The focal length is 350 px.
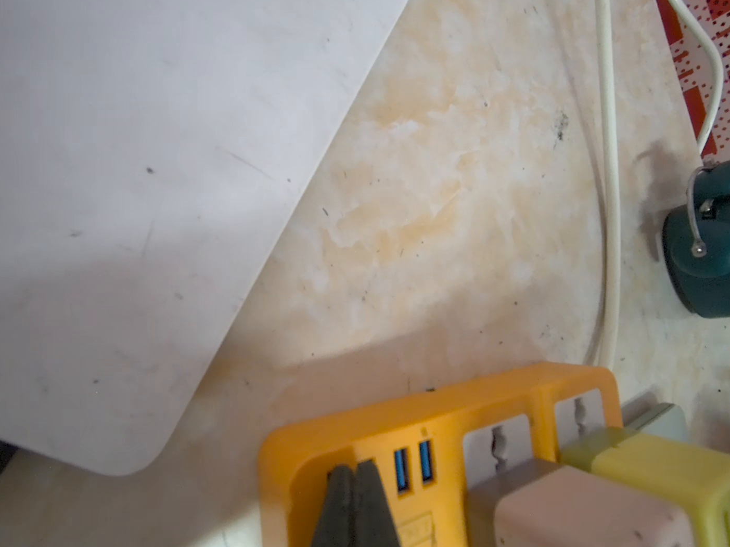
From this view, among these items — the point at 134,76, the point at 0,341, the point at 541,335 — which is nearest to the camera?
the point at 0,341

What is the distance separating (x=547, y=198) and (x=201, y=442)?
0.689 feet

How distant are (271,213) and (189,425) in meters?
0.067

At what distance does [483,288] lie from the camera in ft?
0.578

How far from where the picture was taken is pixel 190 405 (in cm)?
10.6

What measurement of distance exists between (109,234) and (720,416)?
1.378 ft

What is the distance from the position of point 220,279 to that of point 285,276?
1.10 inches

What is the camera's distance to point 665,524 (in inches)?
3.66

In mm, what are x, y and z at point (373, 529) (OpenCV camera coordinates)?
(2, 49, 70)

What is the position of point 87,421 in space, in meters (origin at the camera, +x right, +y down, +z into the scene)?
(-0.069, 0.035, 0.083)

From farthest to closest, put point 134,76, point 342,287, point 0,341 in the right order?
point 342,287 > point 134,76 > point 0,341

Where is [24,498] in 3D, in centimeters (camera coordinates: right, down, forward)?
(-8.8, 5.4, 8.5)

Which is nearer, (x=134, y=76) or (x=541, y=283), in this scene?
(x=134, y=76)

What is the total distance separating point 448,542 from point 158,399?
0.097 metres

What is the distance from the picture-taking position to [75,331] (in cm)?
8.4

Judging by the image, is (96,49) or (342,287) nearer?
(96,49)

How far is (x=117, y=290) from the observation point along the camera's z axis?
0.089m

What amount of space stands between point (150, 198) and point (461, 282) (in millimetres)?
131

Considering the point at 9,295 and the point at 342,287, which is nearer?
the point at 9,295

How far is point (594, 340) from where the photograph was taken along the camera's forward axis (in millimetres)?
217

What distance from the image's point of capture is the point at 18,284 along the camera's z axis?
0.080 metres

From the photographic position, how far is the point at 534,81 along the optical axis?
0.220 metres

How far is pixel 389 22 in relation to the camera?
0.148 metres
